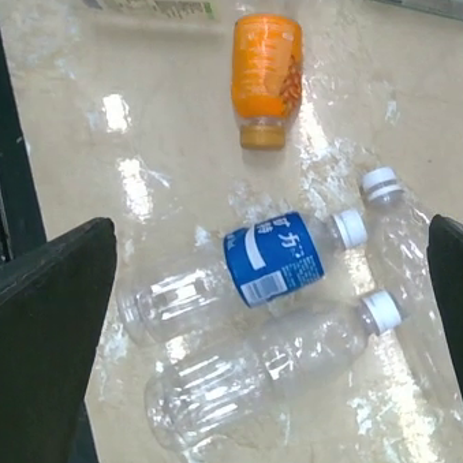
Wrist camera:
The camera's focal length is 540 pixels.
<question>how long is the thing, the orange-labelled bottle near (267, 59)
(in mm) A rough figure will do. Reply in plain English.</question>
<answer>It's 116 millimetres long.</answer>
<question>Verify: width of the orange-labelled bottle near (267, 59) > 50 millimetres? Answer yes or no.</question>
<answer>yes</answer>
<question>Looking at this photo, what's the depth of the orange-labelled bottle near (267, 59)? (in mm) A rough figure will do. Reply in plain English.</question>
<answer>464 millimetres from the camera.</answer>
